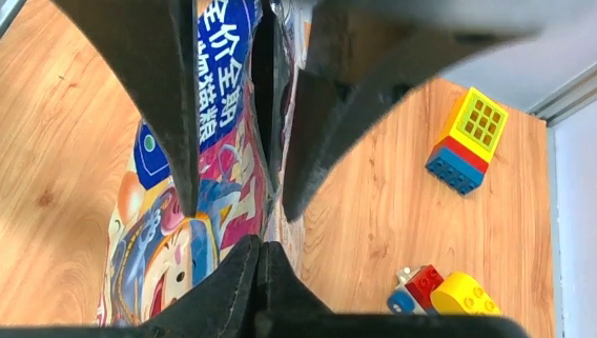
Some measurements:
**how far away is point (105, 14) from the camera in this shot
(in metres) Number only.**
0.080

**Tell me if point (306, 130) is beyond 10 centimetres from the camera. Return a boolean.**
True

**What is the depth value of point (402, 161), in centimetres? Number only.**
57.8

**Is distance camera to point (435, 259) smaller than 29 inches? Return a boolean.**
True

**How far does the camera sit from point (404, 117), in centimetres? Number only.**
61.0

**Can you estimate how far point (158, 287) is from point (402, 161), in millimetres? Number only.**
413

